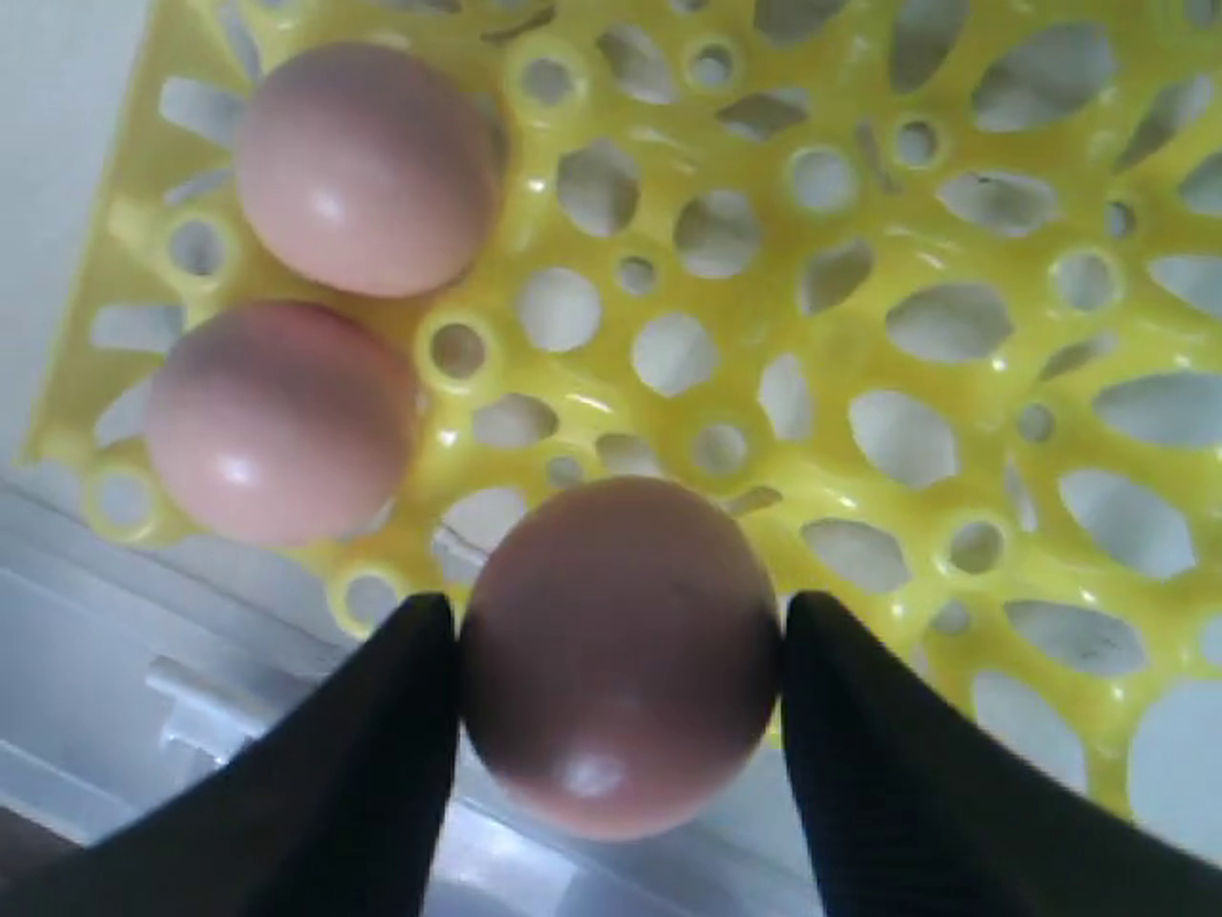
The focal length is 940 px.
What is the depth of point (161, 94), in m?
0.190
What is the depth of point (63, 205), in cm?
21.0
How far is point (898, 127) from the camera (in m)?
0.178
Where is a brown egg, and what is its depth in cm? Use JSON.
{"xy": [621, 635], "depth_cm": 10.5}
